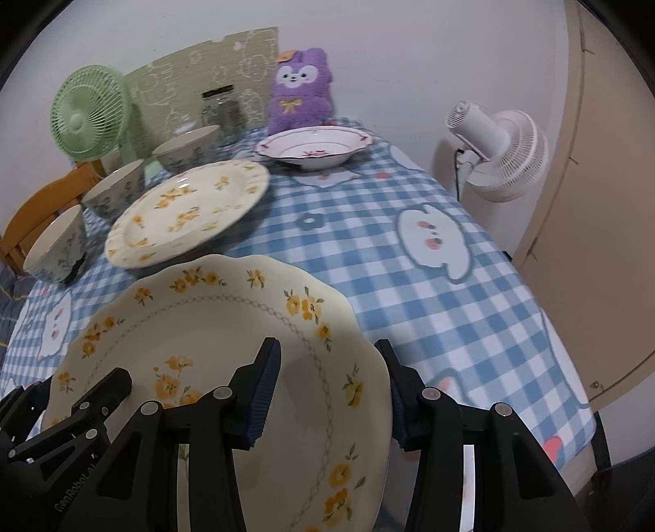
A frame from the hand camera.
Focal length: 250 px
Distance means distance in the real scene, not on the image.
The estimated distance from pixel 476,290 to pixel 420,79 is 64.1 cm.
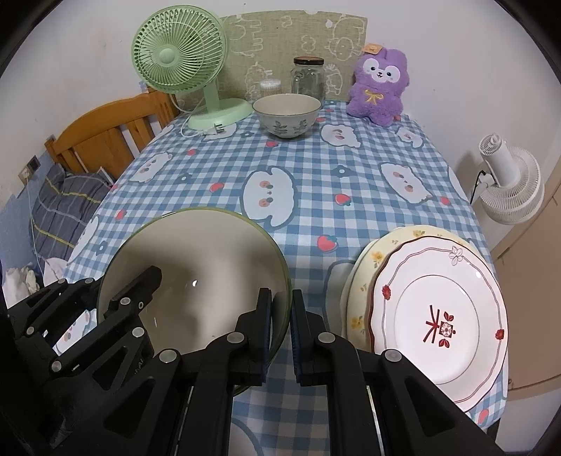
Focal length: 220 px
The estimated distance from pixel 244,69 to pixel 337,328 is 62.8 cm.
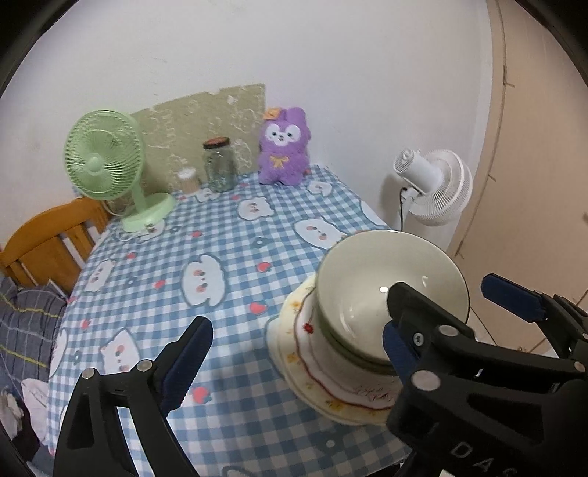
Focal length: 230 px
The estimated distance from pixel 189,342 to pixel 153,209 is 54.1 cm.
